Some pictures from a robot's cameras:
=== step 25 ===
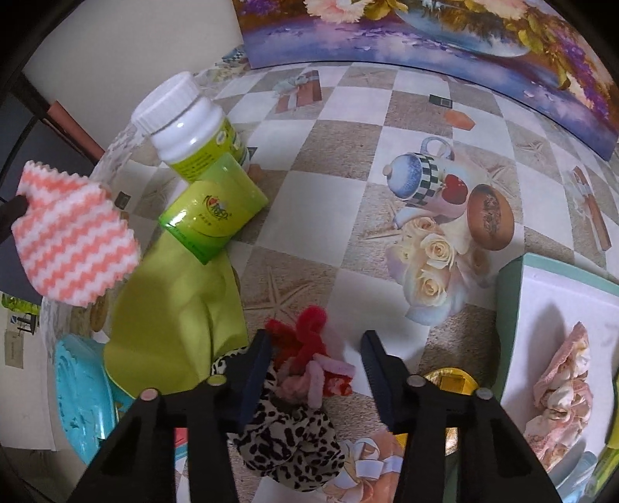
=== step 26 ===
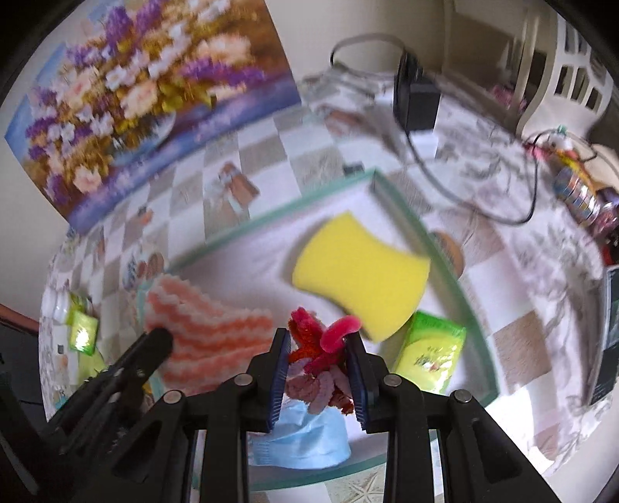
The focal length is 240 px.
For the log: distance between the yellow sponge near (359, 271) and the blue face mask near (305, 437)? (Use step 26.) Close to 0.130 m.
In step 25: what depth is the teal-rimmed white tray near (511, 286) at 0.092 m, roughly.
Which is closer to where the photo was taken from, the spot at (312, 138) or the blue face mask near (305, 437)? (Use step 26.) The blue face mask near (305, 437) sits closer.
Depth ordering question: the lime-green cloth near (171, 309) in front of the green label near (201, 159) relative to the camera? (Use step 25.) no
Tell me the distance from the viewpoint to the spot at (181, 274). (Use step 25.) Estimated at 0.166 m.
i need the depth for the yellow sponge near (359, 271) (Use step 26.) I'd estimate 0.175 m.
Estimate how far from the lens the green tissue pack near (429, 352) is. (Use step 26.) I'd estimate 0.152 m.
